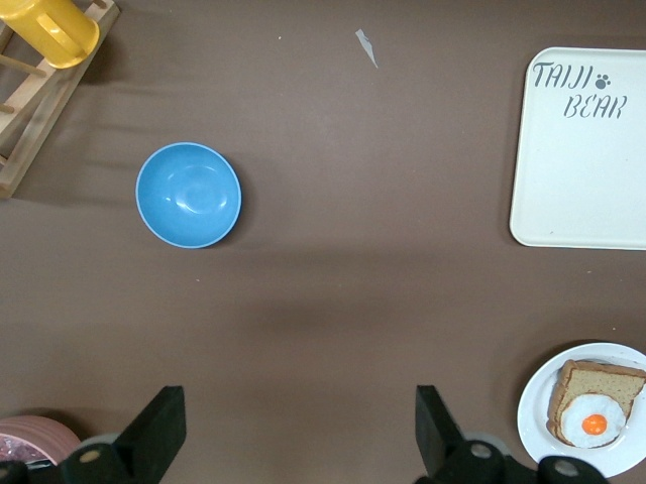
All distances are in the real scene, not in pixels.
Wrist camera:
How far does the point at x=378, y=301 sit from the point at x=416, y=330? The distance is about 7.2cm.
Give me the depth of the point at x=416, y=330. Around 57.6cm.
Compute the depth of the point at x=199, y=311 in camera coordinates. Looks like 57.3cm.
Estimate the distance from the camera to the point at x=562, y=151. Its depth is about 52.5cm.
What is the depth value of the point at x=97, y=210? It's about 54.7cm away.
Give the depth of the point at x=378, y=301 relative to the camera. 56.8cm or so.
